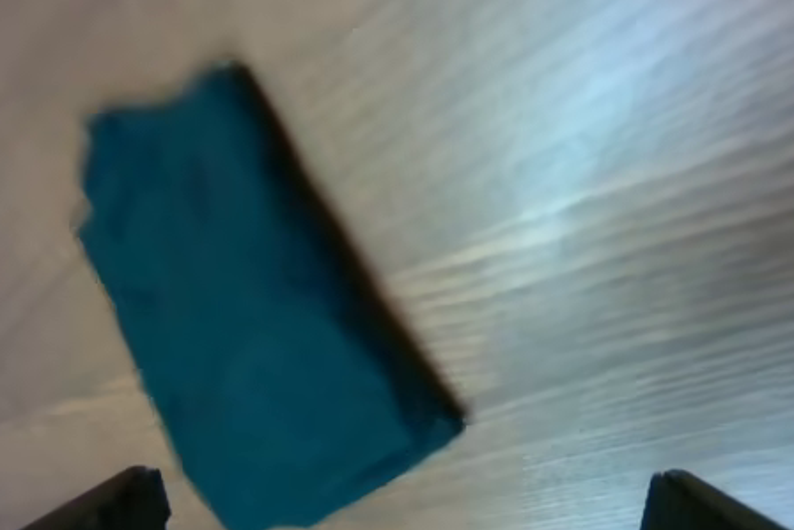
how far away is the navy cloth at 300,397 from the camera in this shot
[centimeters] 29.8
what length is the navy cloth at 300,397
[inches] 9.8
